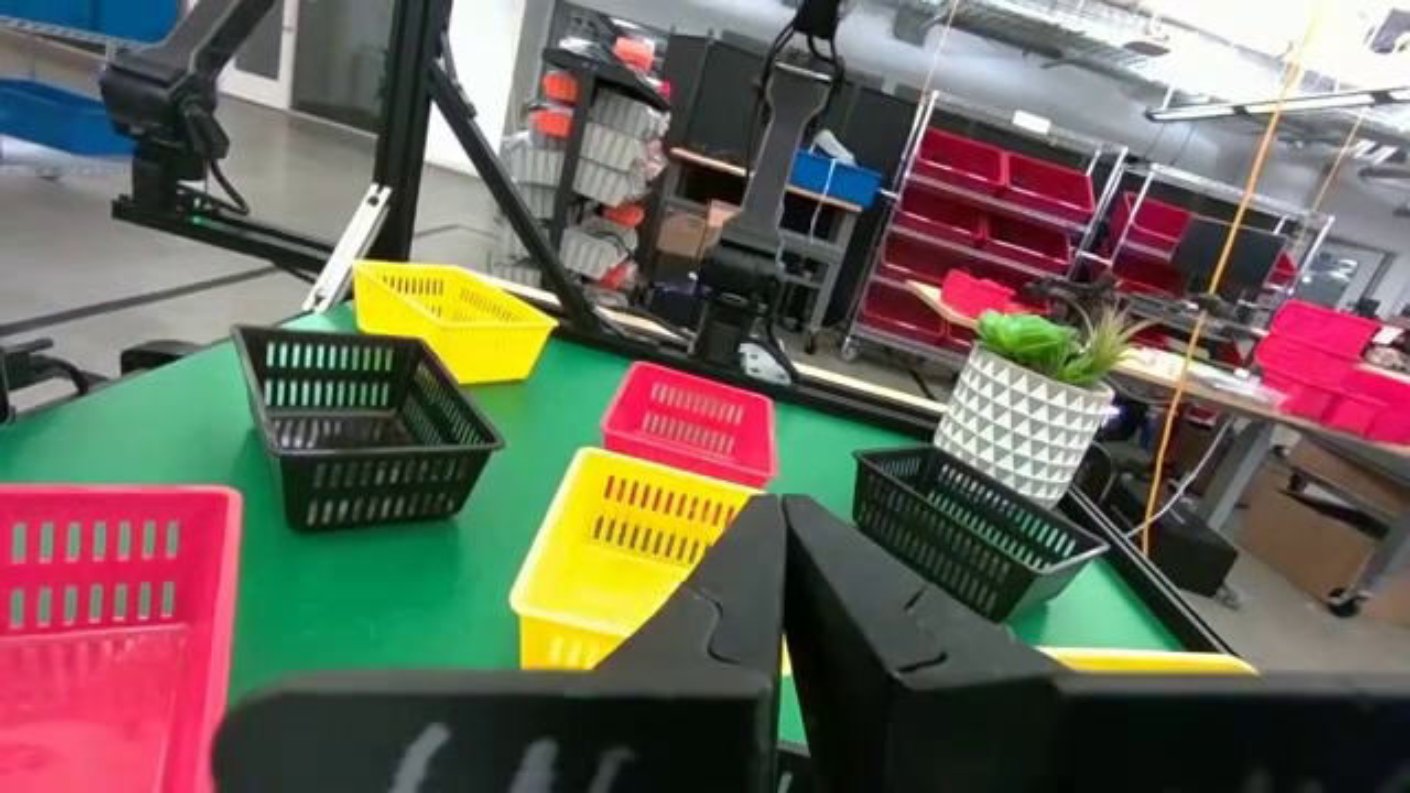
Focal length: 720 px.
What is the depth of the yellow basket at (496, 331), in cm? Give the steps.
Real size ≈ 15.6 cm
Edges: (356, 269), (534, 364)
Size in the image = √((534 - 356)² + (364 - 269)²) = 202 px
Depth = focal length · real size / size in the image = 720 · 15.6 / 202 = 55.6 cm
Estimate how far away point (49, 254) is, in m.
2.55
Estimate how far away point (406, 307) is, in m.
0.53
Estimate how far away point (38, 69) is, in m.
3.62
